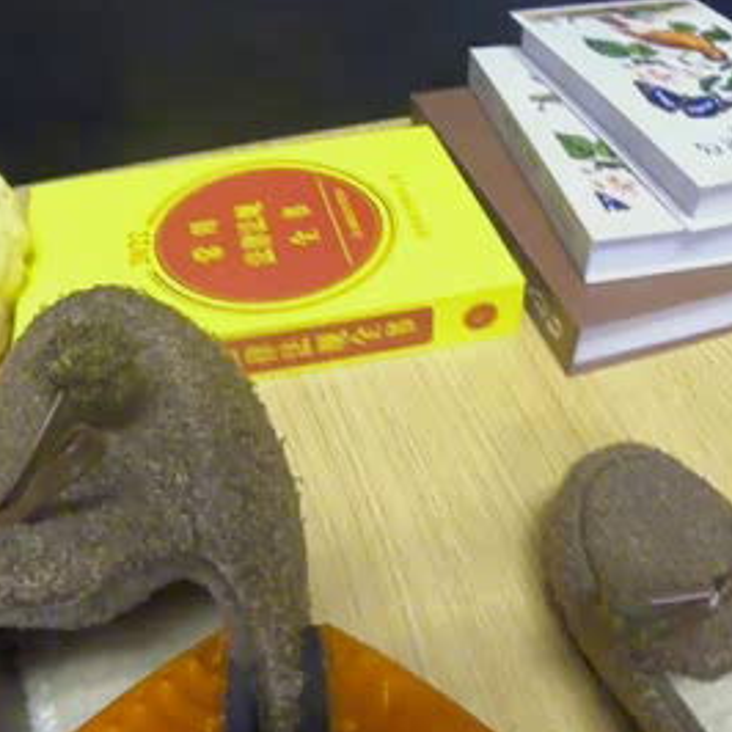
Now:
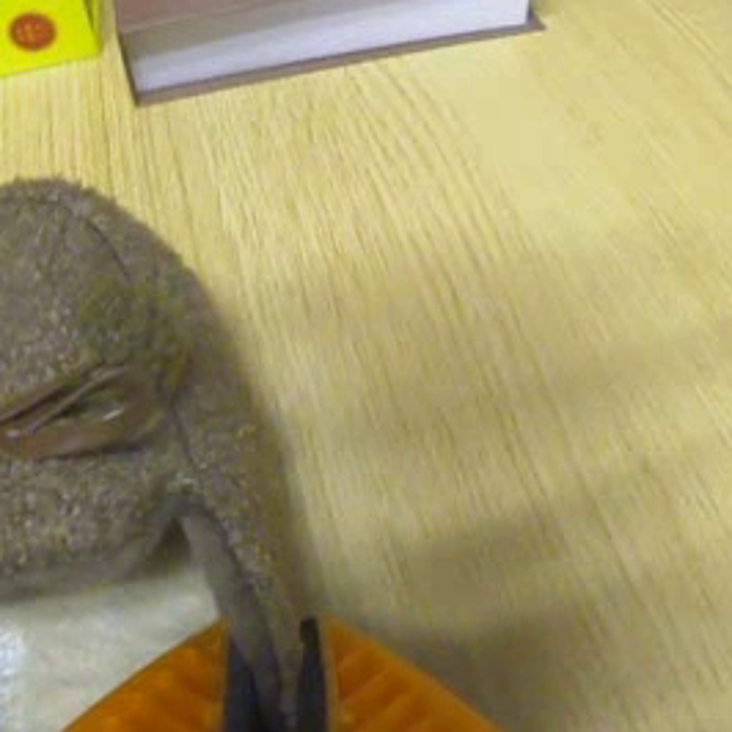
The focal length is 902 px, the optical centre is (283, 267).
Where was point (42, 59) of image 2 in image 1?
[482, 334]
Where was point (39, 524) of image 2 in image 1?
out of view
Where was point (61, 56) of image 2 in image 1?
[497, 332]
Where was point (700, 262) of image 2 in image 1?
out of view
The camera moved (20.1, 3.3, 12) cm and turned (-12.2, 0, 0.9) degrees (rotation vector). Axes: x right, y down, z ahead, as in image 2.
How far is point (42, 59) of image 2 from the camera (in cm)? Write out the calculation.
Match in image 1: (482, 334)
Lens distortion: too large to triangulate
Depth ≈ 35.1 cm
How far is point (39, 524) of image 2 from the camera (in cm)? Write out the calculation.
Match in image 1: out of view, so can't triangulate
Depth ≈ 13.6 cm
